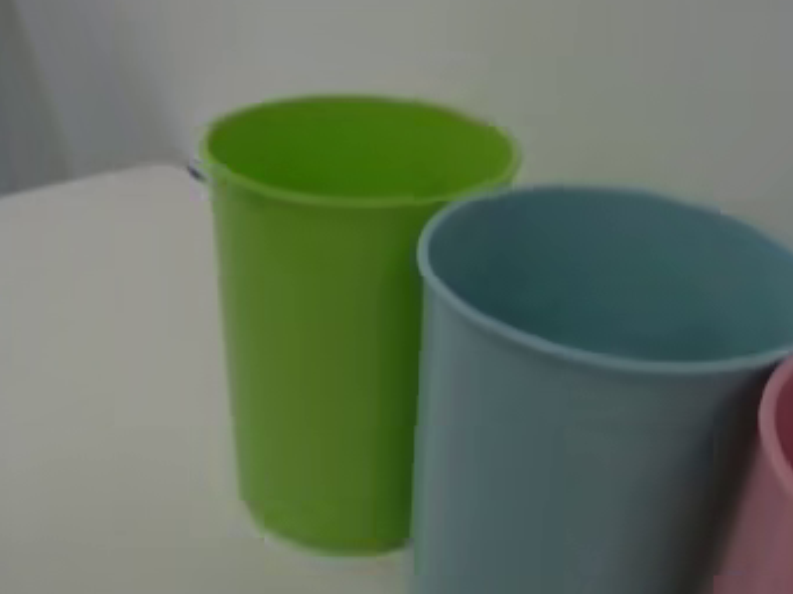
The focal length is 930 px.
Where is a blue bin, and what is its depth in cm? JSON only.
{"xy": [585, 408], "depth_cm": 32.7}
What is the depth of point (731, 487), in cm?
36.0
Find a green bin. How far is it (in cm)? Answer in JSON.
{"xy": [316, 230], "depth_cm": 42.2}
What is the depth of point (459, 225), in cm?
41.3
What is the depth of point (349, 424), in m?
0.490
